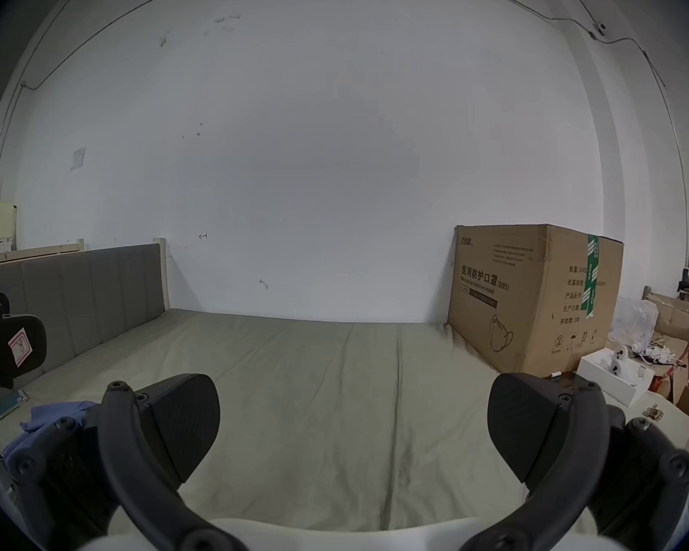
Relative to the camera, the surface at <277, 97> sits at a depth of 37.5 inches.
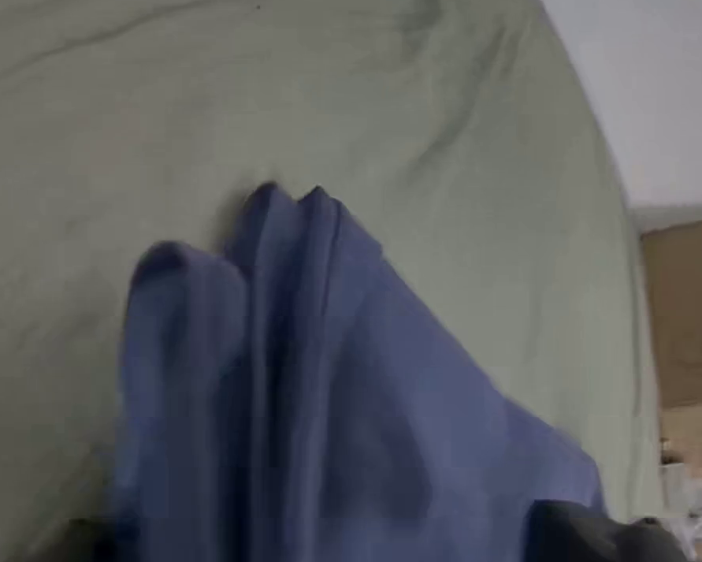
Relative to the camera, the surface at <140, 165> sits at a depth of 3.6 inches.
